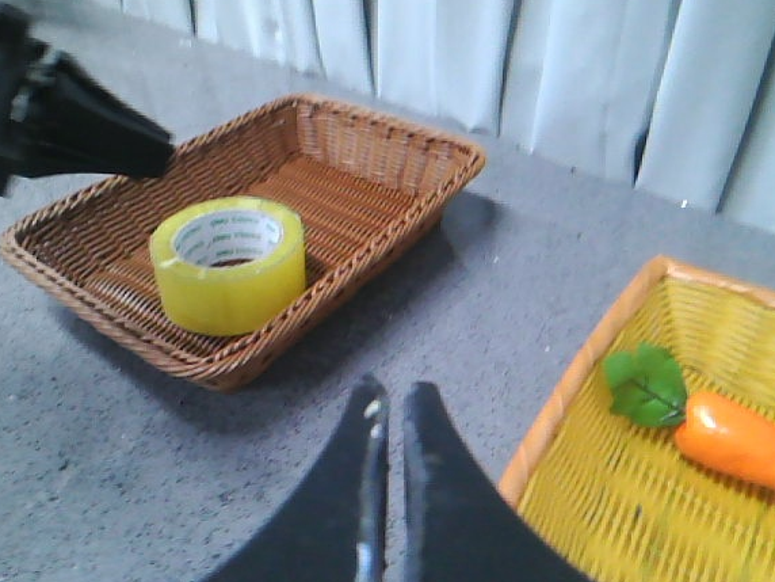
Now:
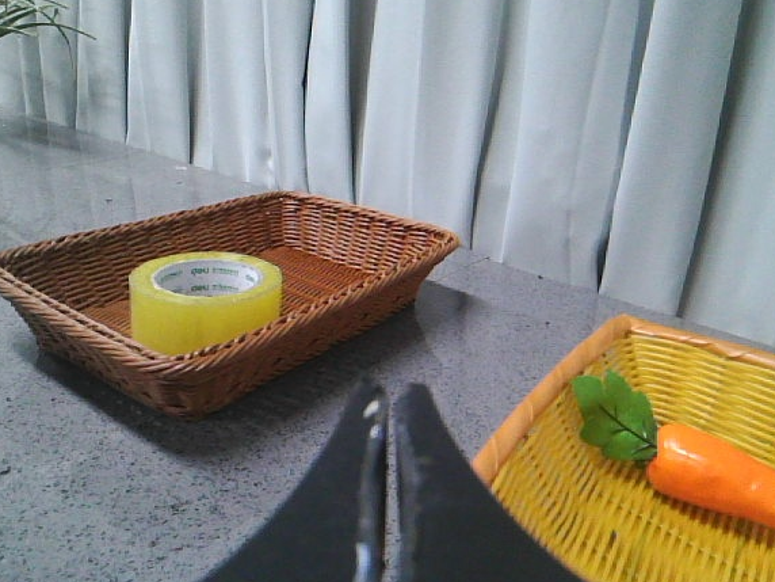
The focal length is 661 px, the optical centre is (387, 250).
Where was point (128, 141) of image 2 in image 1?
[125, 9]
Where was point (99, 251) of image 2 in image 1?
[115, 201]
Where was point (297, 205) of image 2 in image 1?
[312, 110]
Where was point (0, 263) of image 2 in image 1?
[18, 239]
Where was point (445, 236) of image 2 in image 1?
[470, 153]
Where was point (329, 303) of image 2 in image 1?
[354, 265]
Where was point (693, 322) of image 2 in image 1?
[733, 219]
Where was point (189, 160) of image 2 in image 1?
[192, 30]
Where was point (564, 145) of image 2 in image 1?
[602, 31]
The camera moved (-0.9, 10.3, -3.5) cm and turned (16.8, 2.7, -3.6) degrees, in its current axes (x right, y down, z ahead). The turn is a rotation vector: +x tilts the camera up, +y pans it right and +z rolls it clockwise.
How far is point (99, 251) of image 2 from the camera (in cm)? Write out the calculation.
Same point in image 1: (115, 201)
Lens distortion: small
With the camera's turn undone = (115, 201) rotated by (-16.8, -2.7, 3.6) degrees = (70, 379)
Parallax in y = 379 - 251 = 128 px
Pixels from centre = 379 - 250 = 129 px
Depth = (focal length * move down - pixels from centre * move ahead) / parallax = (661 * 10.3 - 129 * (-3.5)) / 128 = (6808.3 - (-451.5)) / 128 = 7259.8 / 128 = 56.7 cm
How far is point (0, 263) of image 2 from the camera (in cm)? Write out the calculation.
Same point in image 1: (18, 239)
Lens distortion: small
With the camera's turn undone = (18, 239) rotated by (-16.8, -2.7, 3.6) degrees = (-43, 414)
Parallax in y = 414 - 263 = 151 px
Pixels from centre = 414 - 250 = 164 px
Depth = (focal length * move down - pixels from centre * move ahead) / parallax = (661 * 10.3 - 164 * (-3.5)) / 151 = (6808.3 - (-574)) / 151 = 7382.3 / 151 = 48.9 cm
